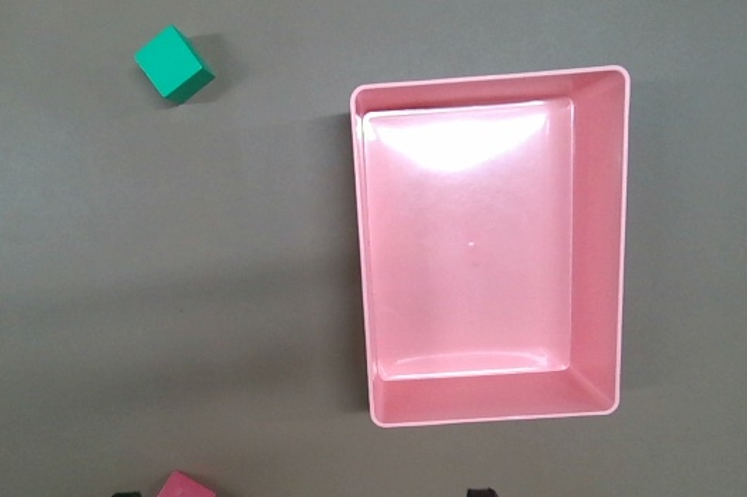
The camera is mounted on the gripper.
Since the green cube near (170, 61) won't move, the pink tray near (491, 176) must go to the left in the image to meet it.
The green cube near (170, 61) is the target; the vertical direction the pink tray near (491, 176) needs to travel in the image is up.
